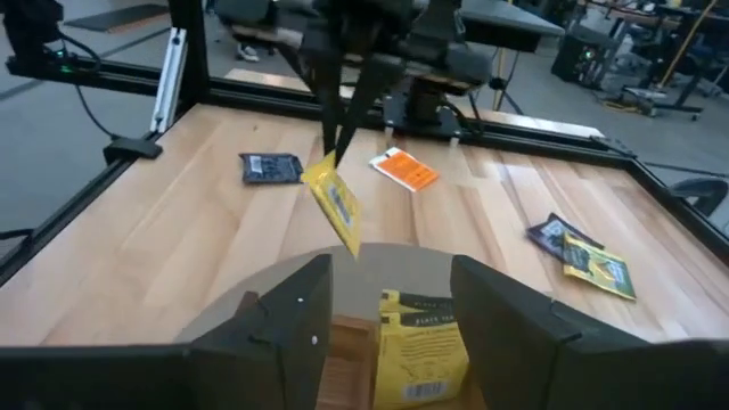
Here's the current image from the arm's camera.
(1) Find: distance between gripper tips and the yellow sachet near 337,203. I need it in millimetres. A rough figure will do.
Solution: 115
